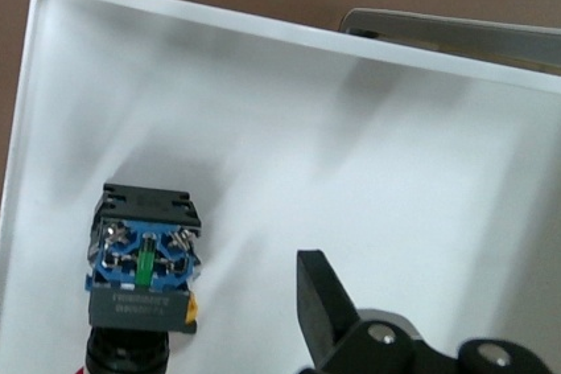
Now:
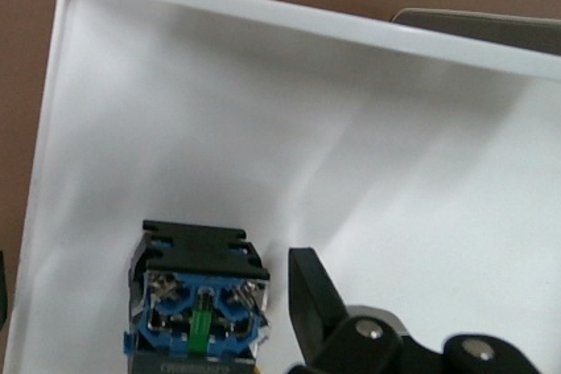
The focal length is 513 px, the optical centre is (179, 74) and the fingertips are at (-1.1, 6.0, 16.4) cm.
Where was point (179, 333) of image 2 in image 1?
[127, 269]
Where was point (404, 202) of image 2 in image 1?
[335, 169]
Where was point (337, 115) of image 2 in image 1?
[278, 101]
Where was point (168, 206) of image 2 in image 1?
[130, 173]
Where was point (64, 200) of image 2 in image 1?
[37, 168]
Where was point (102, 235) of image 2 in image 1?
[71, 196]
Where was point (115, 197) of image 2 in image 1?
[83, 165]
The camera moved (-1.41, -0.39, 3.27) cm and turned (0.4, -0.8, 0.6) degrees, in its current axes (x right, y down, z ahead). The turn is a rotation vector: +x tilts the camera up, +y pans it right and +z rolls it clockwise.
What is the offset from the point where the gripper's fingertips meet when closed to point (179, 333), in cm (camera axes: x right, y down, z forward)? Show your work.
Same point in image 1: (127, 269)
Lens distortion: small
With the camera's turn undone = (127, 269) rotated by (-0.4, 0.8, -0.6) degrees = (136, 273)
Shift in y = 273 − 333 = -60 px
Pixels from centre = 273 − 74 = 199 px
Depth = (focal length × move down − pixels from centre × move ahead) / shift = (513 × (-0.39) − 199 × 3.27) / (-60) = (-200.07 − 650.73) / (-60) = -850.8 / (-60) = 14.2 cm
Right of the camera = (x − centre x) × depth / focal length = (179 − 179) × 14.2 / 513 = 0.0 cm
Down from the camera = (y − centre y) × depth / focal length = (333 − 74) × 14.2 / 513 = 7.2 cm
From the fingertips = (right, down, depth) − fingertips = (0.0, 7.2, 14.2) − (-1.1, 6.0, 16.4) = (1.1, 1.2, -2.2) cm
Between the fingers? yes
